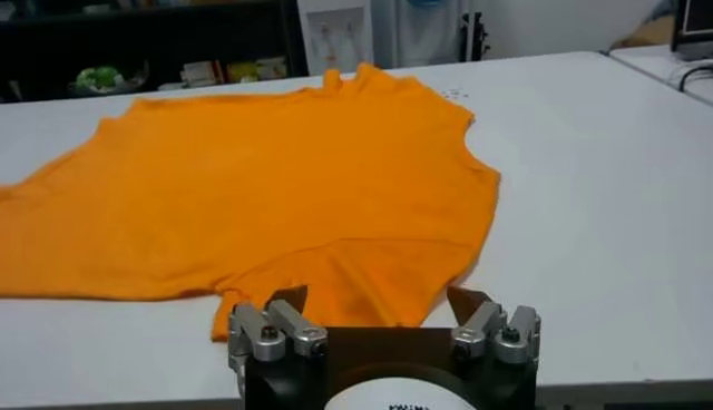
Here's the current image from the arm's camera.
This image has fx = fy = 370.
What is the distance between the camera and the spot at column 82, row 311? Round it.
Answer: 0.27m
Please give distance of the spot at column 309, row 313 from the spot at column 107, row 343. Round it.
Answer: 0.14m
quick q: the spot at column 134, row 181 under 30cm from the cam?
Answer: No
